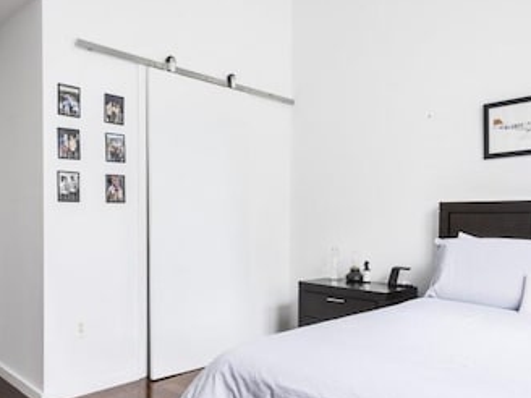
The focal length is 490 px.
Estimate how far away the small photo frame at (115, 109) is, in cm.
328.9
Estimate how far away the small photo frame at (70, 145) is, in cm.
307.2
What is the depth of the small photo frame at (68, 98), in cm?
307.4
